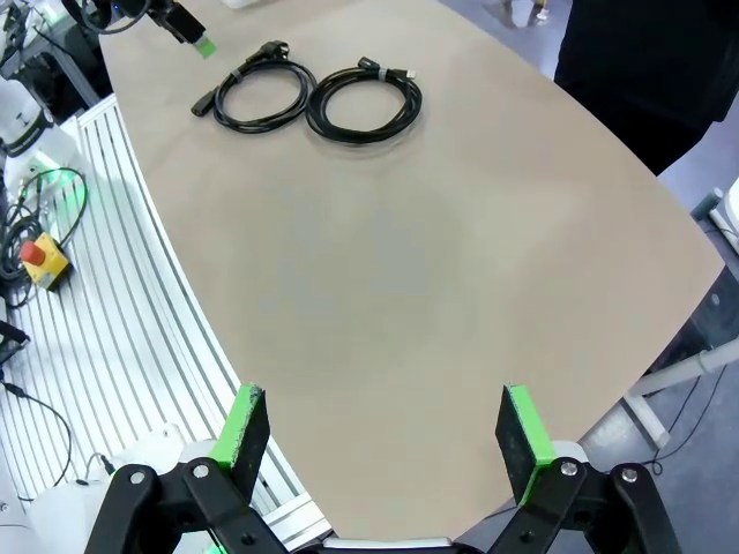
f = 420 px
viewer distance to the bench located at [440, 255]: 0.454 m
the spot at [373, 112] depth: 0.537 m
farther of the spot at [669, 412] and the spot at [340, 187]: the spot at [669, 412]
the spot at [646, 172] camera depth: 0.486 m
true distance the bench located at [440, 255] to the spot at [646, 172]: 0.344 m
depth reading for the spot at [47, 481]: 0.501 m
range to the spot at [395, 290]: 0.441 m
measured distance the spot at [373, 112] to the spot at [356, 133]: 0.059 m
